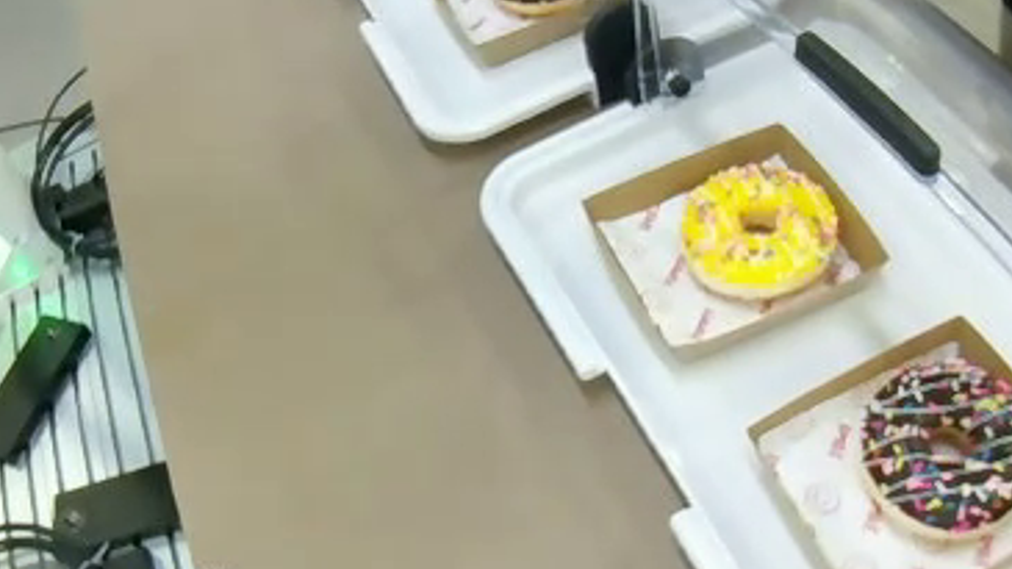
* **the yellow sprinkled donut grip opening:** 0.09 m
* **the cardboard tray near [766, 142] to the yellow sprinkled donut near [758, 226] dist:** 0.06 m
